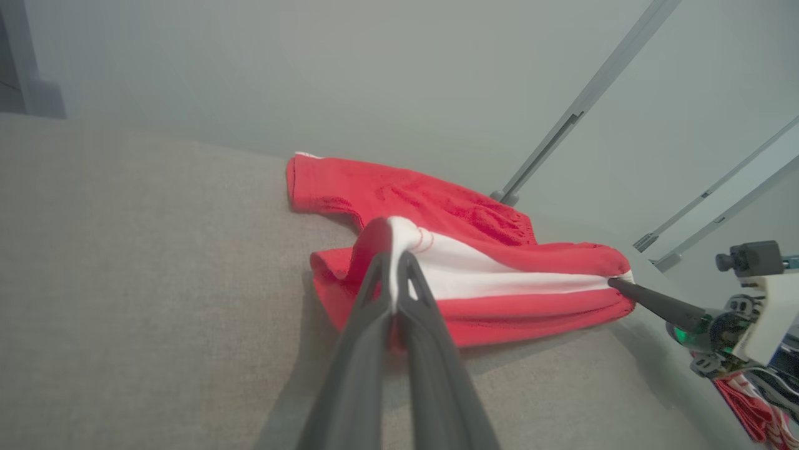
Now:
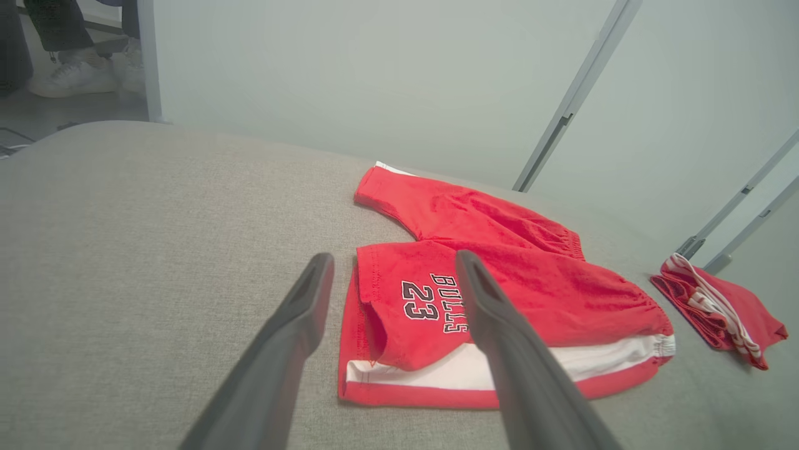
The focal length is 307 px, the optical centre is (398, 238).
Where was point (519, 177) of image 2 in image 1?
[511, 174]
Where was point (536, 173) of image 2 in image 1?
[529, 171]
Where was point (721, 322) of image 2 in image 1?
[766, 412]
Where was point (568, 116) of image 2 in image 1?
[578, 114]
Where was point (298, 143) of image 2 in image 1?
[245, 121]
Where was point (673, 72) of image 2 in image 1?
[688, 77]
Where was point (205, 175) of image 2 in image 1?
[87, 299]
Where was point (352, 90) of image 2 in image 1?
[328, 54]
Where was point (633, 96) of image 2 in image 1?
[644, 98]
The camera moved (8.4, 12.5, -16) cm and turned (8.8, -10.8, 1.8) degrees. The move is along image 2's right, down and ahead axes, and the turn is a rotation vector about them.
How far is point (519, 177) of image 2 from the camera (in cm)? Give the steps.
In image 1: (511, 174)
Lens distortion: small
With the camera's turn undone = (511, 174) rotated by (-8.8, 10.8, -1.8) degrees = (578, 214)
Shift in x = 578 - 519 = 59 px
Pixels from centre = 578 - 398 = 180 px
Depth = (focal length * move right - pixels from centre * move ahead) / shift = (307 * 8.4 - 180 * (-16)) / 59 = (2578.8 - (-2880)) / 59 = 5458.8 / 59 = 92.5 cm
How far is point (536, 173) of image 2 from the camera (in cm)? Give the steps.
In image 1: (529, 171)
Lens distortion: small
With the camera's turn undone = (529, 171) rotated by (-8.8, 10.8, -1.8) degrees = (598, 210)
Shift in x = 598 - 536 = 62 px
Pixels from centre = 598 - 398 = 200 px
Depth = (focal length * move right - pixels from centre * move ahead) / shift = (307 * 8.4 - 200 * (-16)) / 62 = (2578.8 - (-3200)) / 62 = 5778.8 / 62 = 93.2 cm
